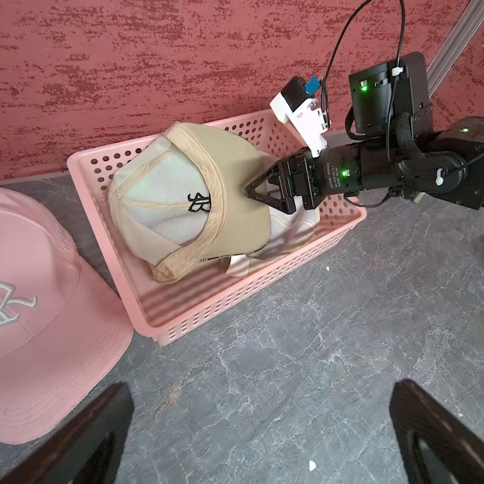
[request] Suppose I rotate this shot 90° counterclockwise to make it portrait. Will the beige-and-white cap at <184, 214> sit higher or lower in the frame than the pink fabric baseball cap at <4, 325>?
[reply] higher
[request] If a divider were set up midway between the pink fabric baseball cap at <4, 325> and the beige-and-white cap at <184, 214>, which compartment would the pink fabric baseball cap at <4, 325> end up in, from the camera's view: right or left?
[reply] left
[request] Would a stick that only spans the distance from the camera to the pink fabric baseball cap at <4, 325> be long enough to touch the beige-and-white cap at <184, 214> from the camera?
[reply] no
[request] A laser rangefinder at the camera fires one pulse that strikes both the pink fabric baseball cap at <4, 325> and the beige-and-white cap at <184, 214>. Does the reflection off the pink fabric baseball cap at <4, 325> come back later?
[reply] no
